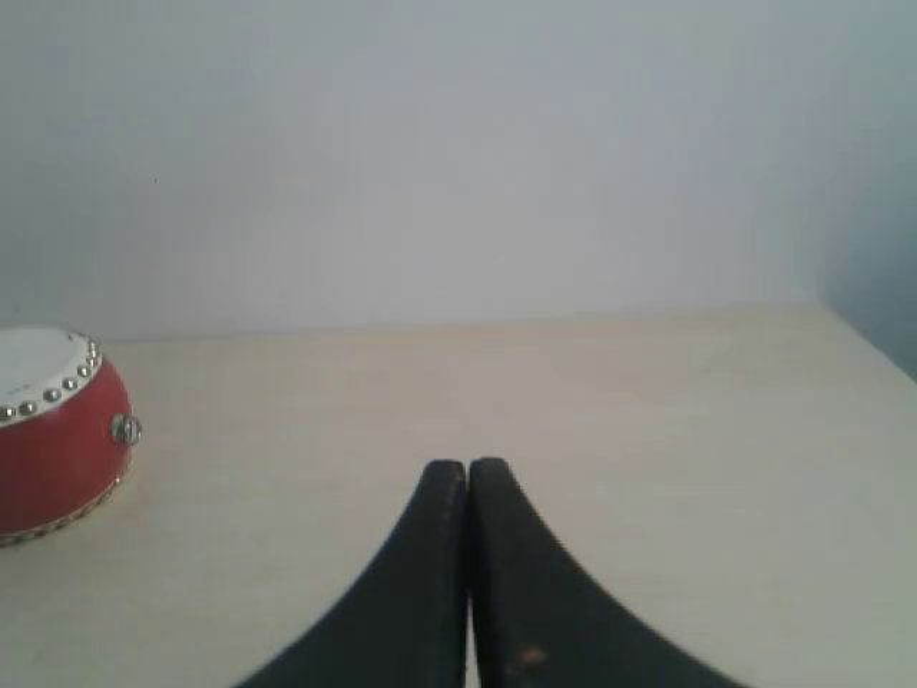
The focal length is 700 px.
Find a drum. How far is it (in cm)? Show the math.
Location: (58, 437)
Opposite edges: (70, 331), (70, 522)
Size in pixels = 522 - 331 = 191 px
True size ~ 12.8 cm
Distance from the camera = focal length * true size / size in pixels = 700 * 12.8 / 191 = 46.9 cm
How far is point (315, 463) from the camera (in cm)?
50.9
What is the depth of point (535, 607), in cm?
7.4
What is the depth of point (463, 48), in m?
0.533
